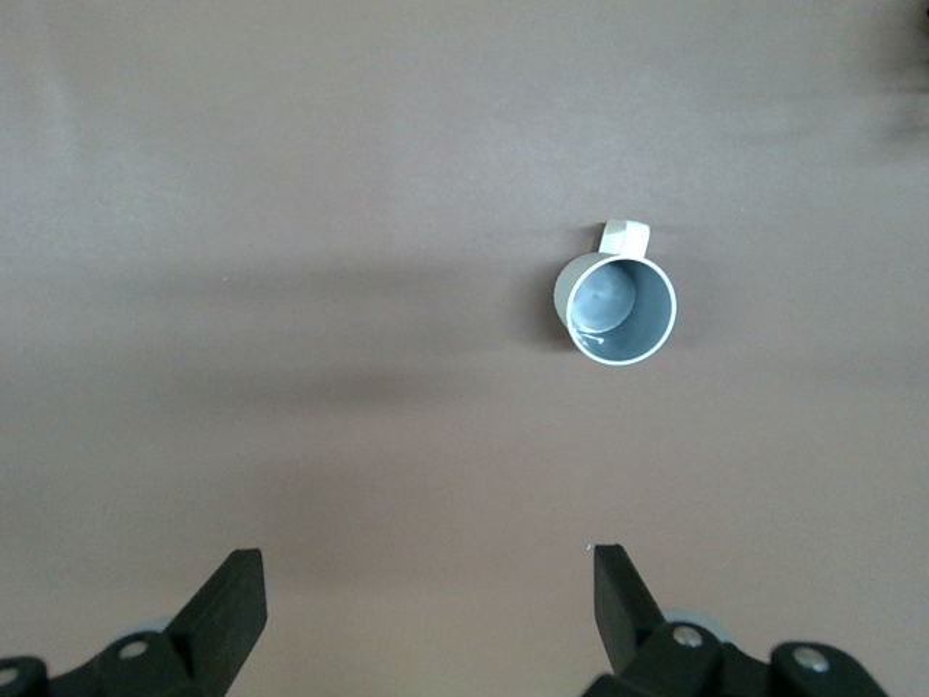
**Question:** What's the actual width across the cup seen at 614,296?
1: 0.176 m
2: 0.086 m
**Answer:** 2

